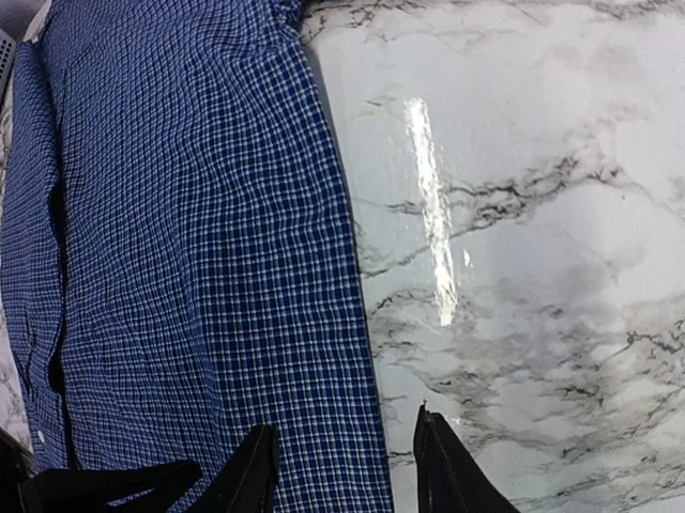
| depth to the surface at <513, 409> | 13.0 centimeters |
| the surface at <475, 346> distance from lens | 13.8 centimeters |
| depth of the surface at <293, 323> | 17.0 centimeters |
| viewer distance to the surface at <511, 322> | 13.3 centimeters |
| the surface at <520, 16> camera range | 13.1 centimeters |
